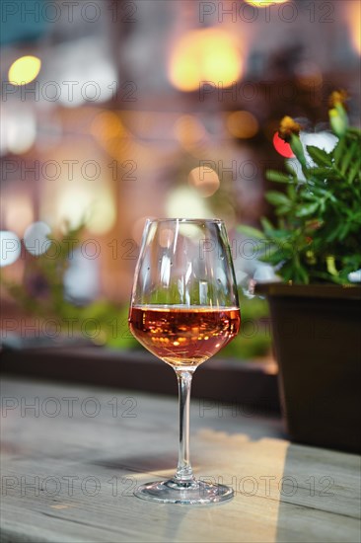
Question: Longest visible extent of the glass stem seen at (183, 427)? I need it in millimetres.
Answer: ~86 millimetres

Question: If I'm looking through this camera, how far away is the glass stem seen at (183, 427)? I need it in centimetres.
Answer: ~97.8 centimetres

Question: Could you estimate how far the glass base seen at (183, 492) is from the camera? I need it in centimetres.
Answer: ~97.0 centimetres

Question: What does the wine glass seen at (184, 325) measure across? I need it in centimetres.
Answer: ~8.3 centimetres

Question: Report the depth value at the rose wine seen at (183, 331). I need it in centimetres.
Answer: ~97.6 centimetres

